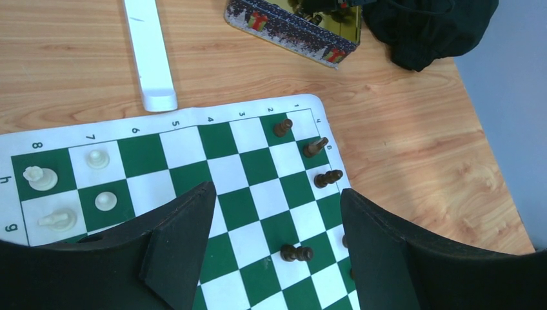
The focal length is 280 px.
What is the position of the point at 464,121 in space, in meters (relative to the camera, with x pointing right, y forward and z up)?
(0.343, 0.507, 0.067)

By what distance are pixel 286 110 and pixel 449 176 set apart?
0.987ft

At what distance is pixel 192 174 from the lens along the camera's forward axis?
0.900 feet

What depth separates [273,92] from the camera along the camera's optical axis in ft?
1.125

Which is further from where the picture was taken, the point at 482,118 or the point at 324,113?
the point at 482,118

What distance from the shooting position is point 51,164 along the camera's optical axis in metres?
0.227

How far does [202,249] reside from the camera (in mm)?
127

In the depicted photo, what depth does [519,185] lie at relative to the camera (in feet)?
1.822

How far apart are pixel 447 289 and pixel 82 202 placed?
0.866 feet

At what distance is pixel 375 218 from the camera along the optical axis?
97 mm

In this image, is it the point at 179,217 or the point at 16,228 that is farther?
the point at 16,228

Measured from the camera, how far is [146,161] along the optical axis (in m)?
0.259

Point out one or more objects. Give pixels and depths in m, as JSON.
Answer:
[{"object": "board", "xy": [219, 139], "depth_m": 0.296}]

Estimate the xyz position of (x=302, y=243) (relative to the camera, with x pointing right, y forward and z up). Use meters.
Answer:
(0.026, 0.306, -0.094)

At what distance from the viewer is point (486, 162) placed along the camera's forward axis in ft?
1.649

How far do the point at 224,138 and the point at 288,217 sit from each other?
110 millimetres

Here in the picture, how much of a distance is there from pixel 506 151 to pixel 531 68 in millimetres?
161
